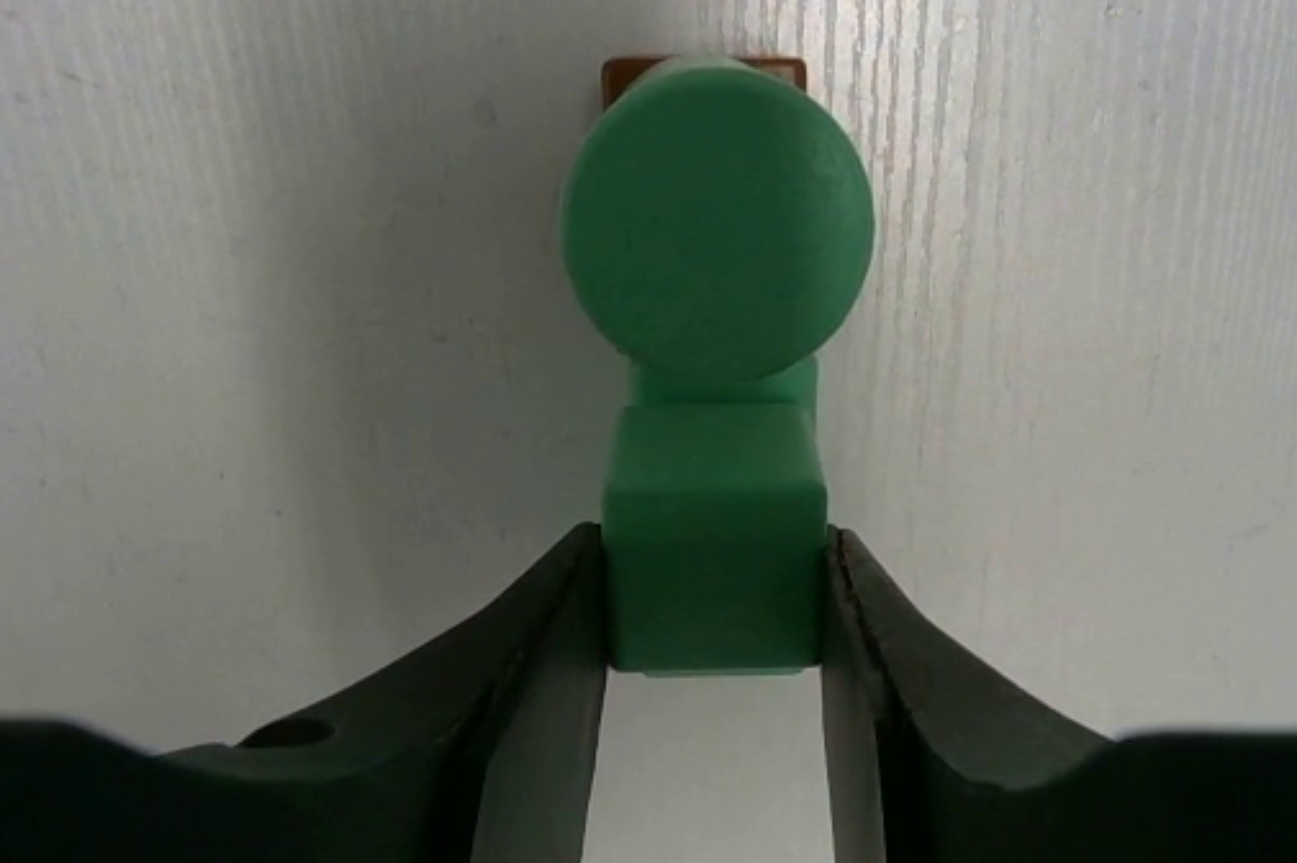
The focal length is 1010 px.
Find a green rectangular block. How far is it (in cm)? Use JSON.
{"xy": [717, 496], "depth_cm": 13.1}
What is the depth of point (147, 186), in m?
0.17
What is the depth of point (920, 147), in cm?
17.8
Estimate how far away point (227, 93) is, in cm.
16.6
